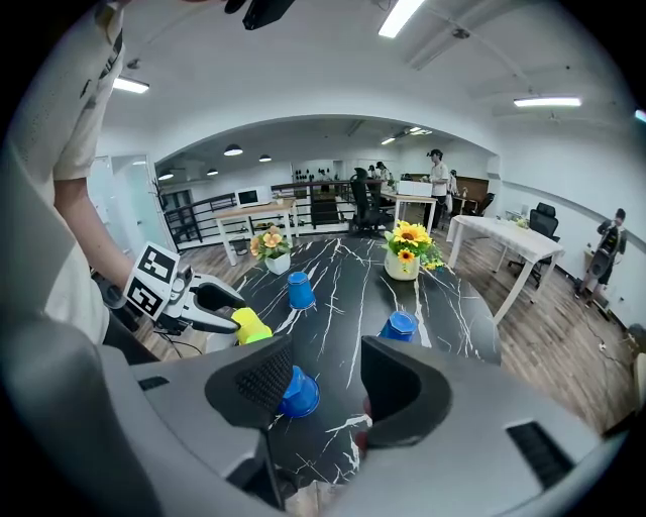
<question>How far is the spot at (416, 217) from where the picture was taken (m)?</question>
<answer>3.816 metres</answer>
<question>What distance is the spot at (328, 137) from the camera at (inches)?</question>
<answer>174.1 inches</answer>
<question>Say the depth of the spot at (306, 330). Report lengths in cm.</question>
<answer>32.1 centimetres</answer>
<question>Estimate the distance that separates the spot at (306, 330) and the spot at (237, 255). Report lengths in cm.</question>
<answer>251.0 centimetres</answer>
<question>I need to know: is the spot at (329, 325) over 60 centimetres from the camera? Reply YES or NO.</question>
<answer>NO</answer>
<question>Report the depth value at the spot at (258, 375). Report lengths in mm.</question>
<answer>68 millimetres</answer>
